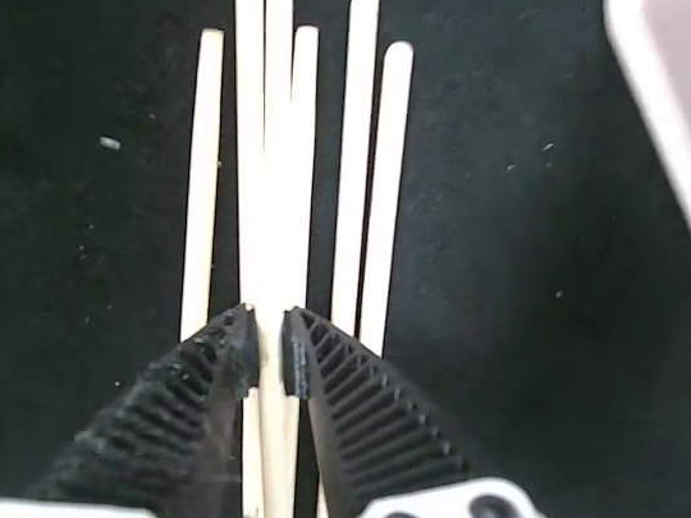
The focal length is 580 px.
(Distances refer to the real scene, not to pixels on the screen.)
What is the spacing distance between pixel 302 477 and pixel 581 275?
85 millimetres

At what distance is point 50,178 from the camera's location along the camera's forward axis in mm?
126

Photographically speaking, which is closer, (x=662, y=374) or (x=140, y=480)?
(x=140, y=480)

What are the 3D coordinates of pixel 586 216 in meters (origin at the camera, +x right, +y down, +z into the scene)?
(0.058, -0.010, 0.145)

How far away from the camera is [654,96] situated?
0.138m

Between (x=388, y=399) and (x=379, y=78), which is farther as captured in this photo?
(x=379, y=78)

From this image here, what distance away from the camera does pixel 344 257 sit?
0.451ft

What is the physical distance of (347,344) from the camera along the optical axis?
115 millimetres

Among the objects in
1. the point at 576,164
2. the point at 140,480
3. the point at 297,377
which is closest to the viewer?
the point at 140,480

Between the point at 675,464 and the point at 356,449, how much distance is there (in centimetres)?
11.7

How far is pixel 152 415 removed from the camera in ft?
0.302

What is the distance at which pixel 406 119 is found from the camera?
0.439 ft

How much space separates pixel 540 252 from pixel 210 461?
0.306ft

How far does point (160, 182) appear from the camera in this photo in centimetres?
12.9

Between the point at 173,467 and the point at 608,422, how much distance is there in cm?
12.0

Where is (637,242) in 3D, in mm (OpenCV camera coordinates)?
(72, -4, 148)

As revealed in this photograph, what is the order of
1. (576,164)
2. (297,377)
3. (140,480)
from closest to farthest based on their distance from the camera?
(140,480) → (297,377) → (576,164)

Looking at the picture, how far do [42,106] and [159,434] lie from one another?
0.256 ft

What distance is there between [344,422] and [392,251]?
5.3cm

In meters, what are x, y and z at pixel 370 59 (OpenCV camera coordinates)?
(0.006, -0.044, 0.129)

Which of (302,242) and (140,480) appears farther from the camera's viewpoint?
(302,242)

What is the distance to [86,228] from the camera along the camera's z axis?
0.129 metres

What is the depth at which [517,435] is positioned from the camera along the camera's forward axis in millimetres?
155
